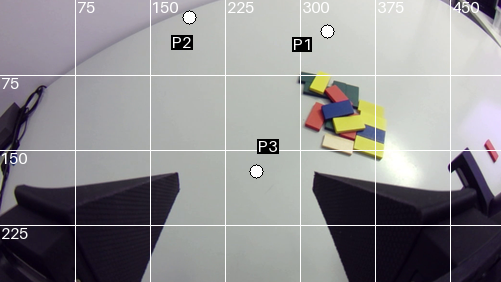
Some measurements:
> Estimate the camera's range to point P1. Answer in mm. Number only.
393
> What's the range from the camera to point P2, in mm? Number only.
486
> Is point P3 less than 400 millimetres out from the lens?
Yes
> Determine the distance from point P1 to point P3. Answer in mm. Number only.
330
